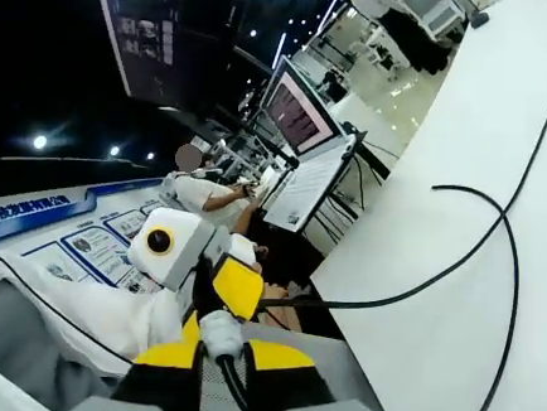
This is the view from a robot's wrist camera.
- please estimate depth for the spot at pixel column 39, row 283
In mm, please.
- about 259 millimetres
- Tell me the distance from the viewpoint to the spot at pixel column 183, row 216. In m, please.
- about 0.228 metres
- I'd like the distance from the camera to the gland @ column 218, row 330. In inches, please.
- about 4.4 inches
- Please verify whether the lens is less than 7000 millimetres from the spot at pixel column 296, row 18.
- yes
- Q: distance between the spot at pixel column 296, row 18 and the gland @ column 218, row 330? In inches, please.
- about 239.1 inches
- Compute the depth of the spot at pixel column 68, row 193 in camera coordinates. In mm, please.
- about 2393 millimetres
